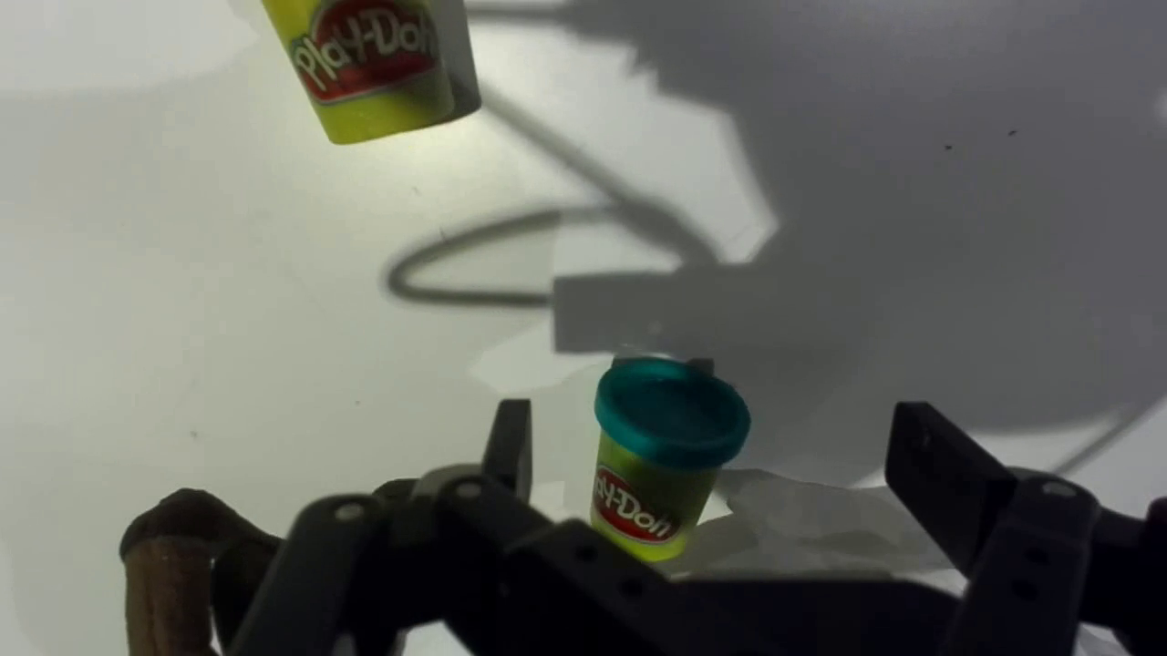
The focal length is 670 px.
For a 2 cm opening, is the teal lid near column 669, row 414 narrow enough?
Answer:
no
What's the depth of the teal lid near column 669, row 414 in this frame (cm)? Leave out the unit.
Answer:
22.1
